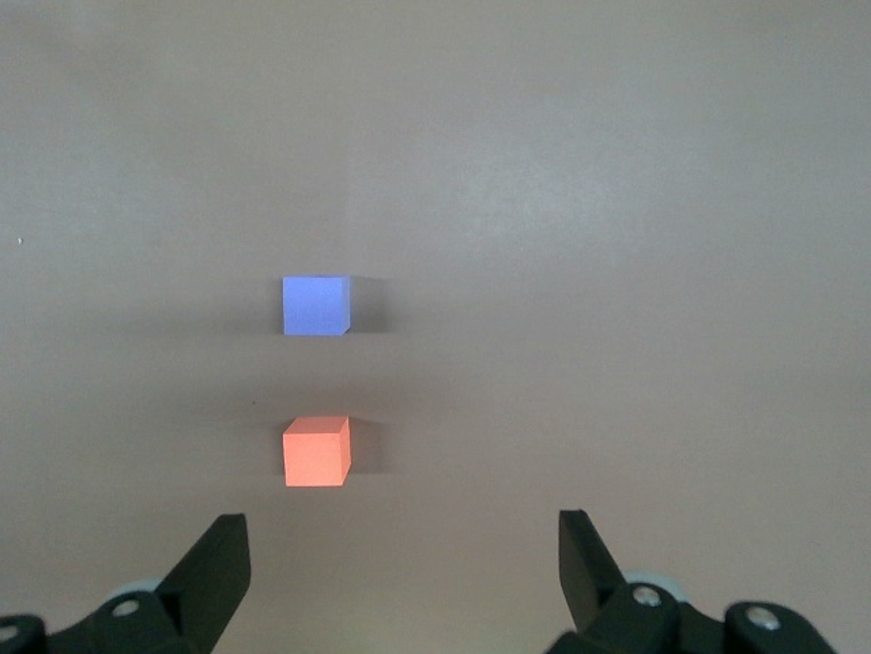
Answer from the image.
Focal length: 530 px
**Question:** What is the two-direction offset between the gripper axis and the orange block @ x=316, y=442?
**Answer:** To line the gripper up with the orange block @ x=316, y=442 in its own frame, it should move 118 millimetres to the left and 108 millimetres down.

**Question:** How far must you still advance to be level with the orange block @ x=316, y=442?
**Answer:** The remaining forward travel before the fingers are even with the orange block @ x=316, y=442 is 396 millimetres.

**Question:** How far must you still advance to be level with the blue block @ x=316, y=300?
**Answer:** The remaining forward travel before the fingers are even with the blue block @ x=316, y=300 is 386 millimetres.

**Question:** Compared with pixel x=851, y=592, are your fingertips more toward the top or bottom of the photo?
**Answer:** The fingertips are nearer the top of the photo than pixel x=851, y=592.

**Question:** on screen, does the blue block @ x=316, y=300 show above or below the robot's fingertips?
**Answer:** In the photo, the blue block @ x=316, y=300 is above the robot's fingertips.

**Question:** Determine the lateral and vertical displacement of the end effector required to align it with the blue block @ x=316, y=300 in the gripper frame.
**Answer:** To center the blue block @ x=316, y=300 on the tool axis, the gripper moves 111 millimetres to the left and 45 millimetres up.

